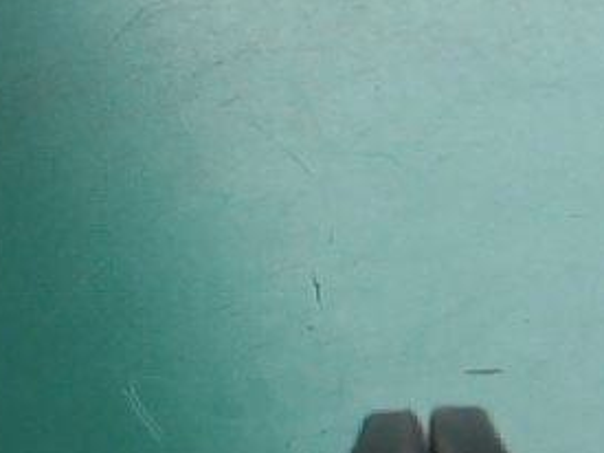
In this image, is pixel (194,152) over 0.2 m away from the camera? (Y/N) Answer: Y
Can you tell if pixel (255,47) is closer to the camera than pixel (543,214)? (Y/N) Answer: N
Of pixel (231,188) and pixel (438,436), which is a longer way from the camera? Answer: pixel (231,188)
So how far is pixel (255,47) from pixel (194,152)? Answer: about 0.041 m
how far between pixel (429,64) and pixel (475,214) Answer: about 0.054 m
